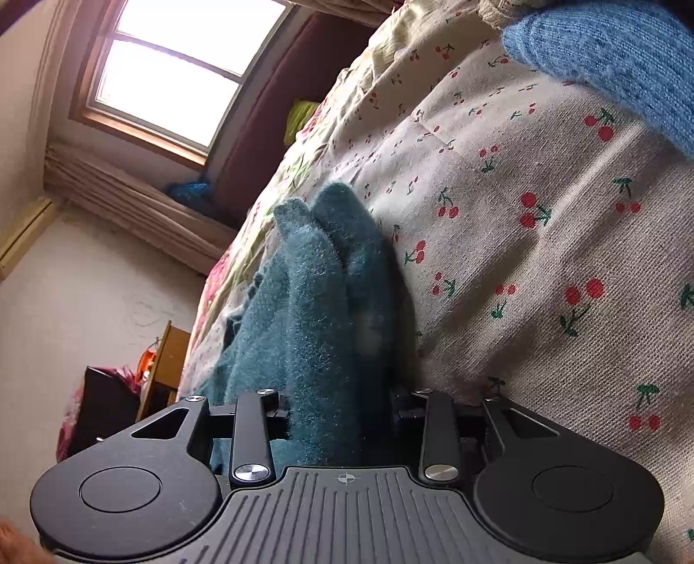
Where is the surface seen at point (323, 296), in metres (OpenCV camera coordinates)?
(-0.009, -0.002, 0.125)

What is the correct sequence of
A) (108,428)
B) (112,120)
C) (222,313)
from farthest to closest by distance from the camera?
(112,120) > (108,428) > (222,313)

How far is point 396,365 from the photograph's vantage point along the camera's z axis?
13.9 centimetres

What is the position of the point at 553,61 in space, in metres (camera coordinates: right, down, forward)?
(0.079, -0.092, 0.080)

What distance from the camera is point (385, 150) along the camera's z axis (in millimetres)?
225

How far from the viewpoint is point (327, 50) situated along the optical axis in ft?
4.74

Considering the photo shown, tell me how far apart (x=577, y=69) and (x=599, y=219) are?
0.179 feet

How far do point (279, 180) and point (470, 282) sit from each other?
0.91 metres

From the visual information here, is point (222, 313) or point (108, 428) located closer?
point (222, 313)

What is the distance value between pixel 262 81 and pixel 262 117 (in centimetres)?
27.8

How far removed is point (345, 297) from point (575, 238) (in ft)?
0.29

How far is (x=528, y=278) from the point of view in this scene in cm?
9.3

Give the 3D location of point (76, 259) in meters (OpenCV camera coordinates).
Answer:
(-2.065, -0.312, 1.799)

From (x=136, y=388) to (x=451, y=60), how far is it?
74.82 inches

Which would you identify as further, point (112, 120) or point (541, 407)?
point (112, 120)

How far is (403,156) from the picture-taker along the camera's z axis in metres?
0.20

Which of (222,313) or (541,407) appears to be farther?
(222,313)

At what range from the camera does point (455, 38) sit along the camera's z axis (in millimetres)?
179

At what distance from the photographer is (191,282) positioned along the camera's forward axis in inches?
94.19

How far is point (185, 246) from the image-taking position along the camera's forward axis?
222.6cm

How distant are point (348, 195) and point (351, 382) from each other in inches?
4.32

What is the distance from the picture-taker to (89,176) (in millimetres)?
1810

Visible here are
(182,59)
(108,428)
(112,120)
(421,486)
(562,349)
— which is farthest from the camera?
(112,120)
